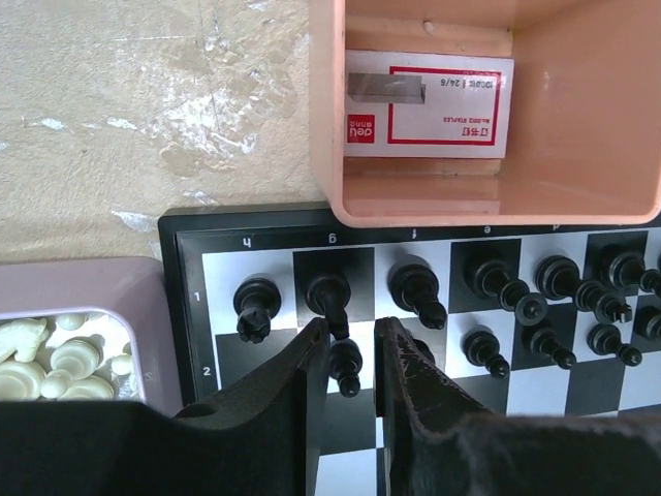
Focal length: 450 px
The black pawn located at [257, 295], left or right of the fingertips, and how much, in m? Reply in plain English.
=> The lateral shift required before the jaws line up with the black pawn located at [257, 295] is 0.037m left.
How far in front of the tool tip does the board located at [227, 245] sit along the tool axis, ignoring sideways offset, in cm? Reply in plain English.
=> Looking down the gripper's axis, the fingertips are behind the board located at [227, 245] by 3.0cm.
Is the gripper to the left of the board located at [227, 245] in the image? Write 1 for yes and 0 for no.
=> 0
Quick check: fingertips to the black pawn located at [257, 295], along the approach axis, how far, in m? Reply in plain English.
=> Counting only the direction the gripper points, the black pawn located at [257, 295] is ahead of the jaw tips by 0.015m.
